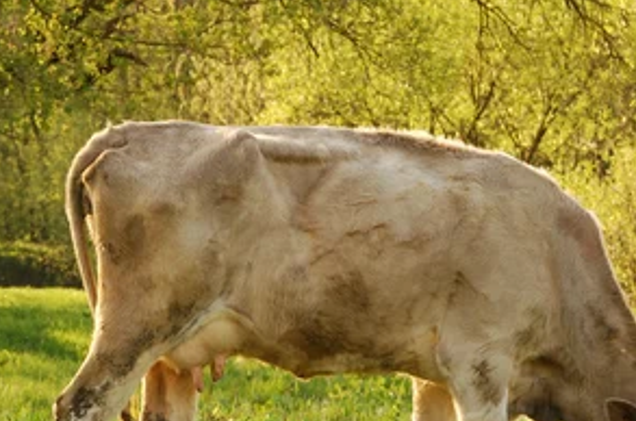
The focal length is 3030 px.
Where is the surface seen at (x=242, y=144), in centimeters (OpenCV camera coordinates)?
(-41, -36, 1655)

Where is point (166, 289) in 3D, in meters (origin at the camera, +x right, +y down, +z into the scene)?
(-0.80, 0.42, 15.99)

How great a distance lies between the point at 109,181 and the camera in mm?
16287

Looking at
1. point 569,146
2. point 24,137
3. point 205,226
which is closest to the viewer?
point 205,226

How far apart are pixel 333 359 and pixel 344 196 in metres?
0.92

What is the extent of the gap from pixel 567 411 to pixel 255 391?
451 inches

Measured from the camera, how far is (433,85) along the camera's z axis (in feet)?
134

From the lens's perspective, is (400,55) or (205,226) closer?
(205,226)

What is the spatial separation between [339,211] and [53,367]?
15541mm

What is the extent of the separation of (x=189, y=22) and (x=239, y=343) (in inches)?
877

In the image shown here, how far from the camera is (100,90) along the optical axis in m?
38.1

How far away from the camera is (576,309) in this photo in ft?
57.9

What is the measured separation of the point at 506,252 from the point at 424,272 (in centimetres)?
54

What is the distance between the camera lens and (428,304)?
16797 millimetres

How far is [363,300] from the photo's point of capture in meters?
16.6

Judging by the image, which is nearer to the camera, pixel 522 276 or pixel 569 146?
pixel 522 276

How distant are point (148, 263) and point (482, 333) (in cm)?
199

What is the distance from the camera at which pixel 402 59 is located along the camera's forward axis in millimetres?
40188

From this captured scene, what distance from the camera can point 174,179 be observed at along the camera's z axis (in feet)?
53.4

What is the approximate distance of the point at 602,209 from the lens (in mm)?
68579

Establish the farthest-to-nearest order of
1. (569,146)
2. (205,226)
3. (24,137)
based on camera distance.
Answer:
(569,146) > (24,137) > (205,226)

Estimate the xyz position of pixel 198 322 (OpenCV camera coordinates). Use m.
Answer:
(-0.64, 0.60, 16.15)

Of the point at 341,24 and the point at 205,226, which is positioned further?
the point at 341,24
